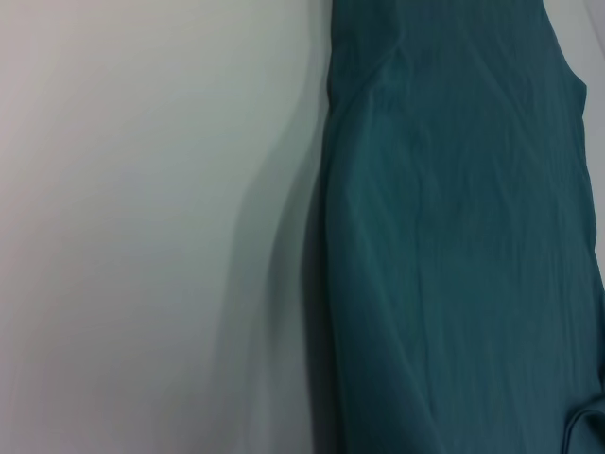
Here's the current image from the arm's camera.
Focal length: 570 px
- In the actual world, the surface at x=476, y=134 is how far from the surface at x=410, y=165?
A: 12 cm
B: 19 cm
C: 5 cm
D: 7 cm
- A
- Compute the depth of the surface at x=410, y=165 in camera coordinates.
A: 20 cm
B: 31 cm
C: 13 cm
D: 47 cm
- B
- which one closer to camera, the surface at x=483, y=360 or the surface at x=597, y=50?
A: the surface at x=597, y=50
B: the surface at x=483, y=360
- B
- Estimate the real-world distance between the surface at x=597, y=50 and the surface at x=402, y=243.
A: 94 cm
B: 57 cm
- A
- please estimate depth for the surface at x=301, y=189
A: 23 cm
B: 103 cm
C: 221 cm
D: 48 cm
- A
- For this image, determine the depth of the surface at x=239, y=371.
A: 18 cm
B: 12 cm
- A
